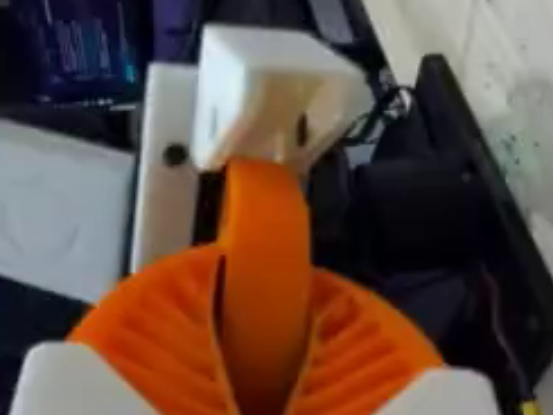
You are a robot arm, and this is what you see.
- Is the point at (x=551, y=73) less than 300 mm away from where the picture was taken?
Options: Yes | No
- No
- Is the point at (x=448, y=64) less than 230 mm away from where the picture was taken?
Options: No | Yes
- No
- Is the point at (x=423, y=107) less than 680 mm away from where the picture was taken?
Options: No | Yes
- Yes
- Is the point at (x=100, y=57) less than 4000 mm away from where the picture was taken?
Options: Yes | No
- Yes
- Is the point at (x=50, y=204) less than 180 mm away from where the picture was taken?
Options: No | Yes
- No
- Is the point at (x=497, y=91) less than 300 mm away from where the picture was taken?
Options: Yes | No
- No
